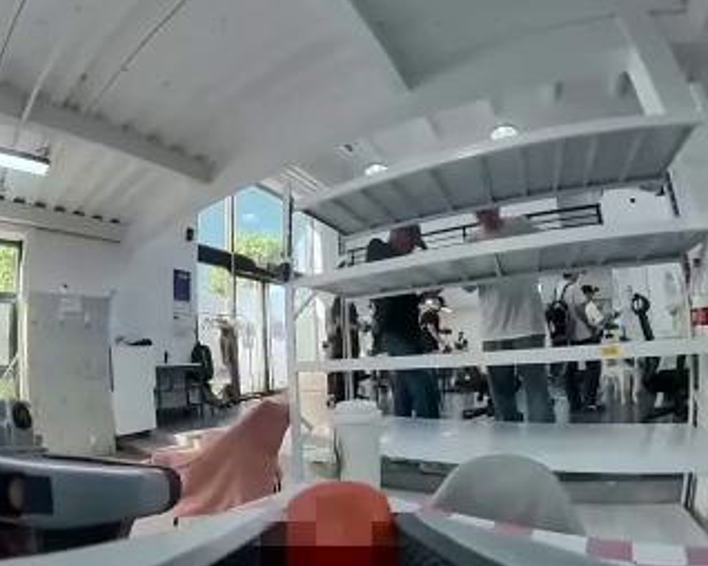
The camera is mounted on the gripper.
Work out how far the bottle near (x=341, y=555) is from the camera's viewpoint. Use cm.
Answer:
7
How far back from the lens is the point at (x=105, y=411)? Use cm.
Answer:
295
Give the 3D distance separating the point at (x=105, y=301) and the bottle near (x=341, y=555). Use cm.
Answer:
414
